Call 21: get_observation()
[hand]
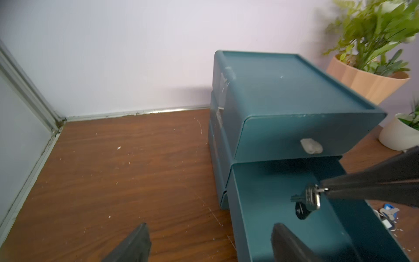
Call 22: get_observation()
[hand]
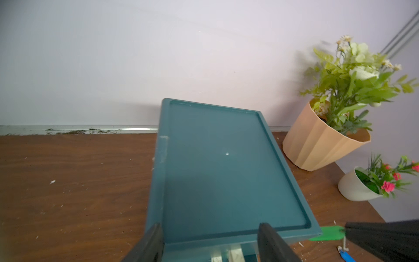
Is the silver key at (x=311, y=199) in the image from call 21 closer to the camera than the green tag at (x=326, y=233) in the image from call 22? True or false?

True.

